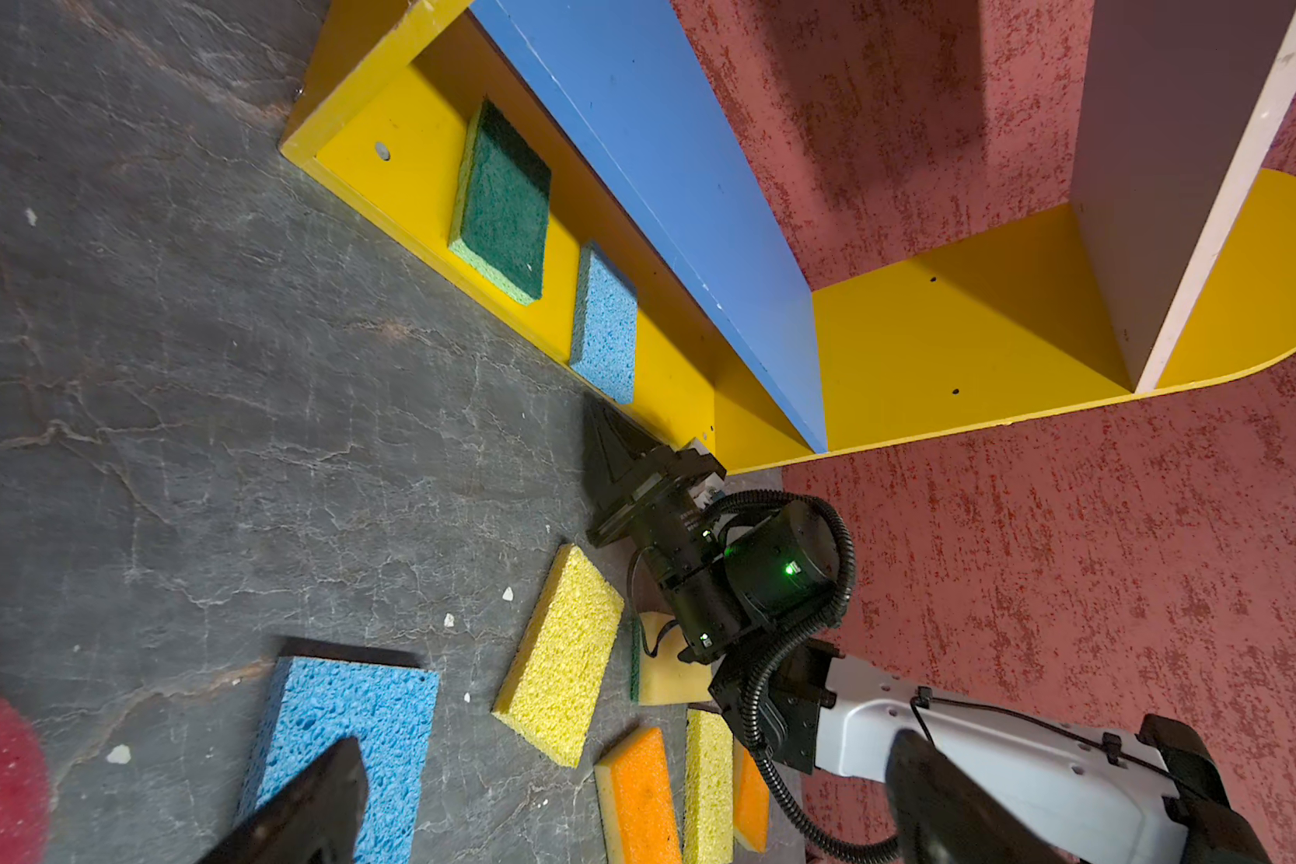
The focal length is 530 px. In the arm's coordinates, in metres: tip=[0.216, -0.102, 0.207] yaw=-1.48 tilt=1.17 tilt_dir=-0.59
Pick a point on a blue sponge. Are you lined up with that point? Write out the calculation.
Blue sponge: at (603, 341)
Going straight down, the gripper lands at: (178, 712)
Offset right in the image ≈ 0.231 m
Offset up in the image ≈ 0.256 m
Image right, in the arm's axes = (cos(yaw), sin(yaw)) = (cos(-1.48), sin(-1.48)) = (0.091, -0.996)
Image up, in the arm's axes = (-sin(yaw), cos(yaw)) = (0.996, 0.091)
Move = offset right * image right + offset up * image up = 0.231 * (0.091, -0.996) + 0.256 * (0.996, 0.091) = (0.276, -0.207) m
Goal = tip + move = (0.216, -0.102) + (0.276, -0.207) = (0.492, -0.309) m
Length of the move = sqrt(0.276^2 + (-0.207)^2) = 0.345 m
Lined up (within 0.02 m)? 0.345 >= 0.02, so no
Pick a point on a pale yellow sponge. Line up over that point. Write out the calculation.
Pale yellow sponge: at (551, 688)
Going straight down, the gripper lands at: (178, 712)
Offset right in the image ≈ 0.195 m
Offset up in the image ≈ -0.001 m
Image right, in the arm's axes = (cos(yaw), sin(yaw)) = (cos(-1.48), sin(-1.48)) = (0.091, -0.996)
Image up, in the arm's axes = (-sin(yaw), cos(yaw)) = (0.996, 0.091)
Move = offset right * image right + offset up * image up = 0.195 * (0.091, -0.996) + (-0.001) * (0.996, 0.091) = (0.017, -0.194) m
Goal = tip + move = (0.216, -0.102) + (0.017, -0.194) = (0.233, -0.296) m
Length of the move = sqrt(0.017^2 + (-0.194)^2) = 0.195 m
Lined up already (within 0.02 m)? 0.195 >= 0.02, so no
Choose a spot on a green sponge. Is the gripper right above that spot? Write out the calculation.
Green sponge: at (500, 225)
Going straight down, the gripper lands at: (178, 712)
Offset right in the image ≈ 0.105 m
Offset up in the image ≈ 0.276 m
Image right, in the arm's axes = (cos(yaw), sin(yaw)) = (cos(-1.48), sin(-1.48)) = (0.091, -0.996)
Image up, in the arm's axes = (-sin(yaw), cos(yaw)) = (0.996, 0.091)
Move = offset right * image right + offset up * image up = 0.105 * (0.091, -0.996) + 0.276 * (0.996, 0.091) = (0.284, -0.079) m
Goal = tip + move = (0.216, -0.102) + (0.284, -0.079) = (0.500, -0.181) m
Length of the move = sqrt(0.284^2 + (-0.079)^2) = 0.295 m
Lined up (within 0.02 m)? 0.295 >= 0.02, so no
